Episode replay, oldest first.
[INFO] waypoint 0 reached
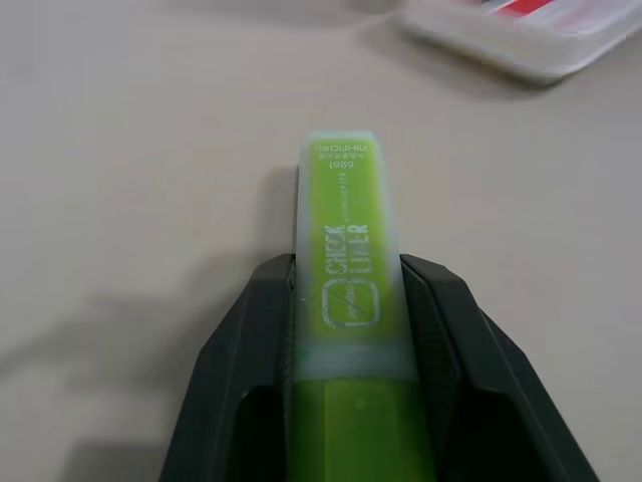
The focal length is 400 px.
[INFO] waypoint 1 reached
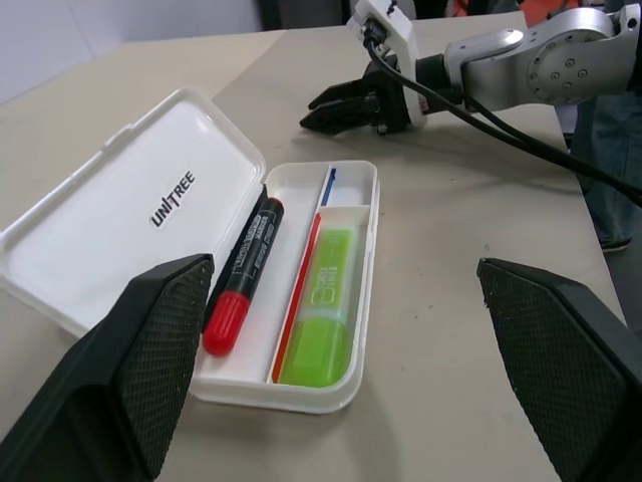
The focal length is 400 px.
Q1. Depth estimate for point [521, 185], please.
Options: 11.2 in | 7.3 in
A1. 11.2 in

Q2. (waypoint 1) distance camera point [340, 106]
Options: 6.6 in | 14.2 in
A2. 14.2 in

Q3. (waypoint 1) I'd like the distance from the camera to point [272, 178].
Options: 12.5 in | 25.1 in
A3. 12.5 in

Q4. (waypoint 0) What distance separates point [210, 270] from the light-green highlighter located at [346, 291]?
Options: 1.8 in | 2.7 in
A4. 1.8 in

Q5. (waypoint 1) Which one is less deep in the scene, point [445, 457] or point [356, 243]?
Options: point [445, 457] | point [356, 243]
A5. point [445, 457]

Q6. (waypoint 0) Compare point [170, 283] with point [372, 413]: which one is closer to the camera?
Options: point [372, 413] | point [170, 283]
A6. point [372, 413]

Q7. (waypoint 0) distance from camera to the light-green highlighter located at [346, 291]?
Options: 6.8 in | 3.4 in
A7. 3.4 in

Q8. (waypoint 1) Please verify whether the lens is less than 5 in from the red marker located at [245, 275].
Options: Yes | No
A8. No

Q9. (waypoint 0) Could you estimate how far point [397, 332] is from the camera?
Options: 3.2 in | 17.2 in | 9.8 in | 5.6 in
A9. 3.2 in

